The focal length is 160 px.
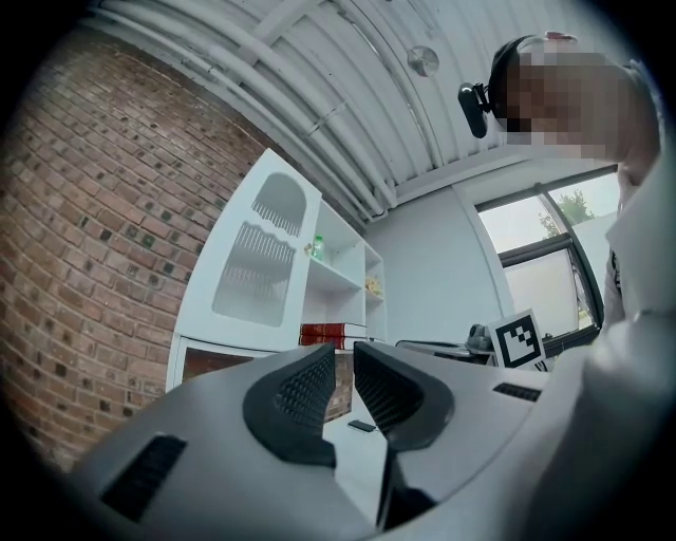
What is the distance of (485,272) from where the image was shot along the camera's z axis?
0.936 m

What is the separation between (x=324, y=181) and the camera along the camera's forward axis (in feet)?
4.418

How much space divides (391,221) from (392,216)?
7.4cm

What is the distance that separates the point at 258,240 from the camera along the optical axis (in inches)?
16.08

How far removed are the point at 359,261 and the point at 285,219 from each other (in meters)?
0.531

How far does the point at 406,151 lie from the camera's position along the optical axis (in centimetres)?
134.5

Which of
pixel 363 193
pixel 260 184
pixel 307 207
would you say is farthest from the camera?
pixel 363 193

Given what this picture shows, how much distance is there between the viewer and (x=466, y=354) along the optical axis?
15.5 cm

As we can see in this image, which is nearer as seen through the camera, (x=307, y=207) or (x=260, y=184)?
(x=260, y=184)

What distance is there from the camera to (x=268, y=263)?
0.420m

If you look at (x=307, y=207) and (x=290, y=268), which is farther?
(x=307, y=207)

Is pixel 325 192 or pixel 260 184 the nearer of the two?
pixel 260 184

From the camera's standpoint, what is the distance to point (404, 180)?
1.641 m

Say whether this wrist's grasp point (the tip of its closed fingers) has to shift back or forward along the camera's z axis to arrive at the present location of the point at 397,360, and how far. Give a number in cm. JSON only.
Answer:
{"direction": "back", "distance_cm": 3.3}

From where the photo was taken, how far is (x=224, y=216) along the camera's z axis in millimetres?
338

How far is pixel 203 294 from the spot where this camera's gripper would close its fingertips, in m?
0.329

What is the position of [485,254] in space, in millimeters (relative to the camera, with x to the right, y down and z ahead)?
(1123, -92, 974)

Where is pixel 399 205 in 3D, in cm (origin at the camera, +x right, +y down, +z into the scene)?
(69.8, -69.9, 171.0)

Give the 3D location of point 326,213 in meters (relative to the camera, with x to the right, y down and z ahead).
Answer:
(-0.063, -0.268, 0.794)

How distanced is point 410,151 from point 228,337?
1.922 m

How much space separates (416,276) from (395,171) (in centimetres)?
116.3

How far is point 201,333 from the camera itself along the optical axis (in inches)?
9.68

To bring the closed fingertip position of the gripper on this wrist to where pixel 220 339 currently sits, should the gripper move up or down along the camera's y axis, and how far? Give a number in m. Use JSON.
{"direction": "down", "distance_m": 0.102}

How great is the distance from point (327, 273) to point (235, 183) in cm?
66.8

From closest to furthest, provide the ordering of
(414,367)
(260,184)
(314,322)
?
(414,367) → (260,184) → (314,322)

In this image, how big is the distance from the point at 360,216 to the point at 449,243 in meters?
1.002

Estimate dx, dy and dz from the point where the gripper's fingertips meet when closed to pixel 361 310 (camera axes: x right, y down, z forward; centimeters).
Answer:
(10.6, 16.9, 67.3)
